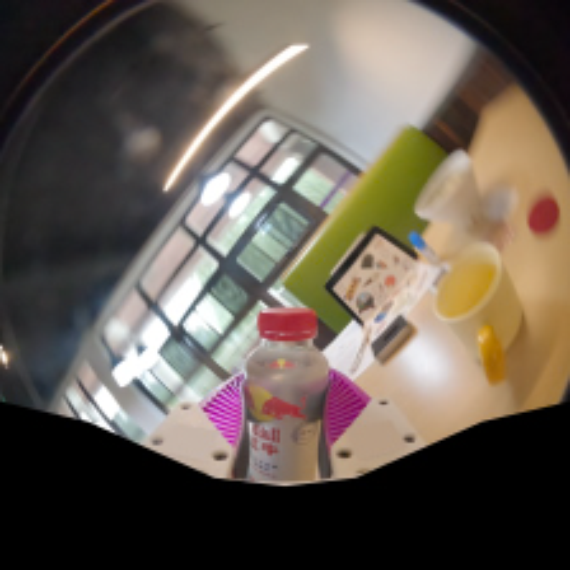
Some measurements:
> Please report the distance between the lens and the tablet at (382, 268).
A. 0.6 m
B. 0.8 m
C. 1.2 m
A. 0.6 m
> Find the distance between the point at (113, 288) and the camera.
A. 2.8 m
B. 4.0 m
A. 2.8 m
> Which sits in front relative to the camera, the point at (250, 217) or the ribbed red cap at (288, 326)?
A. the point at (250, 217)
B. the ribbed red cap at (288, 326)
B. the ribbed red cap at (288, 326)
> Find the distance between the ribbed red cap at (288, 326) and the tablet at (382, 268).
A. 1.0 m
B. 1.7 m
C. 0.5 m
C. 0.5 m
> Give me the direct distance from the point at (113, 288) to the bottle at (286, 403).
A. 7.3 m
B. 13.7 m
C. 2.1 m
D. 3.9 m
D. 3.9 m
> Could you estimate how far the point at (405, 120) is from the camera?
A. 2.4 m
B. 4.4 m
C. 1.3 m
C. 1.3 m
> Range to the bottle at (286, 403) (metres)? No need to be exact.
0.1 m
